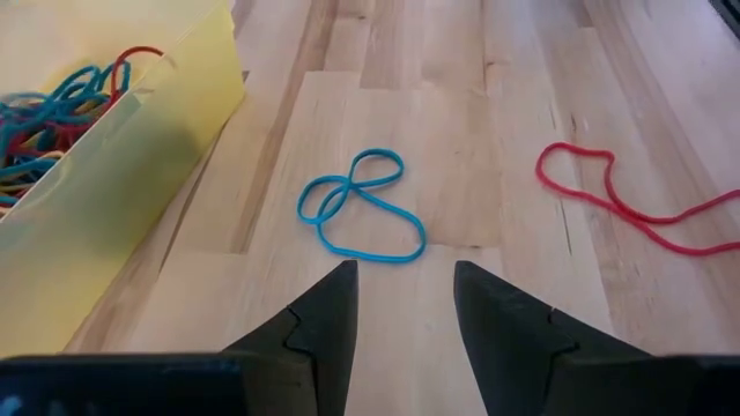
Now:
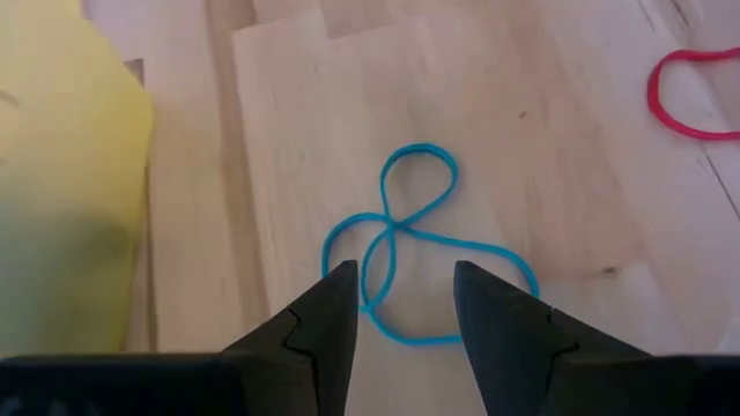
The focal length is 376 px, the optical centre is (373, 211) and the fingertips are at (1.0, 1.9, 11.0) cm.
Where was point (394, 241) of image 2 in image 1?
[347, 193]
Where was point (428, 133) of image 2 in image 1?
[396, 146]
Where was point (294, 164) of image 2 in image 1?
[310, 142]
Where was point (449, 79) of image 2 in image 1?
[421, 123]
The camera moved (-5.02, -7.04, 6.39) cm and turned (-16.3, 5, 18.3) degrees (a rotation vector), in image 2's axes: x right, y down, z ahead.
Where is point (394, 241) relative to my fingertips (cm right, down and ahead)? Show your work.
Same point in image 1: (347, 193)
Lens distortion: small
Without the rotation = (347, 193) rotated by (16.3, -5, -18.3) degrees = (289, 98)
Disparity in y = 98 - 241 = -143 px
Pixels from centre = 98 - 211 = -113 px
Depth = (focal length * move down - pixels from centre * move ahead) / disparity = (376 * (-7.04) - (-113) * 6.39) / (-143) = (-2647.04 - (-722.07)) / (-143) = -1924.97 / (-143) = 13.5 cm
Right of the camera = (x - centre x) * depth / focal length = (394 - 373) * 13.5 / 376 = 0.8 cm
Down from the camera = (y - centre y) * depth / focal length = (241 - 211) * 13.5 / 376 = 1.1 cm
From the fingertips = (right, down, depth) - fingertips = (0.8, 1.1, 13.5) - (1.0, 1.9, 11.0) = (-0.2, -0.8, 2.5) cm
Between the fingers? no
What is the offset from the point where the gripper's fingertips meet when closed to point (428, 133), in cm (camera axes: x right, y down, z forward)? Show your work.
Same point in image 1: (396, 146)
Lens distortion: small
Without the rotation = (396, 146) rotated by (16.3, -5, -18.3) degrees = (322, 29)
Disparity in x = 322 - 428 = -106 px
Pixels from centre = 322 - 373 = -51 px
Depth = (focal length * move right - pixels from centre * move ahead) / disparity = (376 * (-5.02) - (-51) * 6.39) / (-106) = (-1887.52 - (-325.89)) / (-106) = -1561.63 / (-106) = 14.7 cm
Right of the camera = (x - centre x) * depth / focal length = (428 - 373) * 14.7 / 376 = 2.2 cm
Down from the camera = (y - centre y) * depth / focal length = (133 - 211) * 14.7 / 376 = -3.0 cm
From the fingertips = (right, down, depth) - fingertips = (2.2, -3.0, 14.7) - (1.0, 1.9, 11.0) = (1.2, -4.9, 3.7) cm
Between the fingers? no
